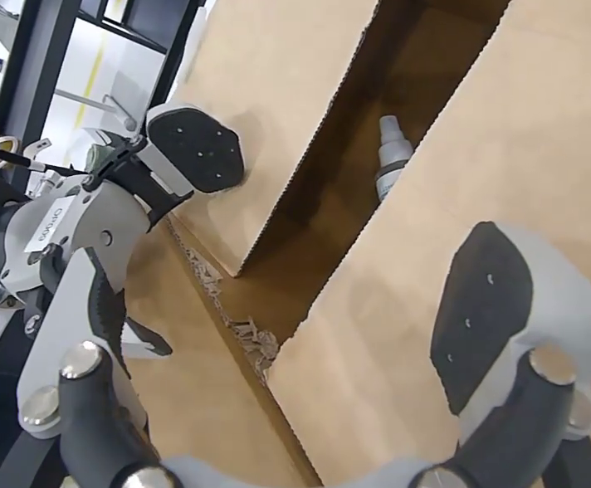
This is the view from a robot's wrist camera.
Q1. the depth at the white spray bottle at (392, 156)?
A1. 292 mm.

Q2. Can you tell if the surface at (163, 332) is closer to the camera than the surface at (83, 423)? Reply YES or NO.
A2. NO.

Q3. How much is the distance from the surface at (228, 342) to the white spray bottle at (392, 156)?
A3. 172 mm.

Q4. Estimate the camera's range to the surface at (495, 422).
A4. 68 mm.

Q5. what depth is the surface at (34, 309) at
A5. 205 mm.

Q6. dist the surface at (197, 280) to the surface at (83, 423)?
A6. 168 mm.

